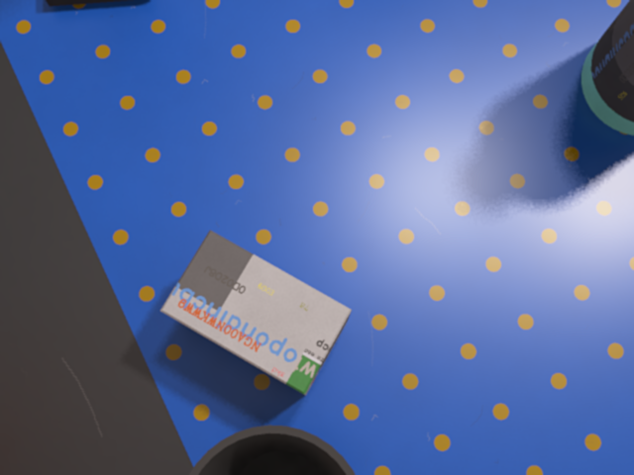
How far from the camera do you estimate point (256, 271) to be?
331 millimetres

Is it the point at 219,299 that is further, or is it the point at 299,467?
the point at 299,467

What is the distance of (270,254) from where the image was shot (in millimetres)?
389

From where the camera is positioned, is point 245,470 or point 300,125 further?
point 300,125

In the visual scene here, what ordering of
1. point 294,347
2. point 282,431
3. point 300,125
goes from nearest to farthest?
point 282,431, point 294,347, point 300,125

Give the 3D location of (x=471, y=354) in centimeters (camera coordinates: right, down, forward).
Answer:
(7.5, 5.7, 37.8)

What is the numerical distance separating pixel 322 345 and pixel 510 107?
171 mm

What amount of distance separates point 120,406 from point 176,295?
8.0cm

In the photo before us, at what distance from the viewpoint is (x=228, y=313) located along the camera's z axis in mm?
328

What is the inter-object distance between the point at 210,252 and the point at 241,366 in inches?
2.84

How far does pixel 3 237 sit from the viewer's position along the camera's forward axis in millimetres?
391

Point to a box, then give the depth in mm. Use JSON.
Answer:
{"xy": [257, 312], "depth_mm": 328}

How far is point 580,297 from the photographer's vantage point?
0.38 m

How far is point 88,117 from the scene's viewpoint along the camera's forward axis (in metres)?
0.40

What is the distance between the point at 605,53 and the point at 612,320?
0.13 metres

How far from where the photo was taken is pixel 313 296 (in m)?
0.33

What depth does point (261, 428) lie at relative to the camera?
0.30m

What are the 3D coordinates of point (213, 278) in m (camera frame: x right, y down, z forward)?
(-0.044, 0.018, 0.331)
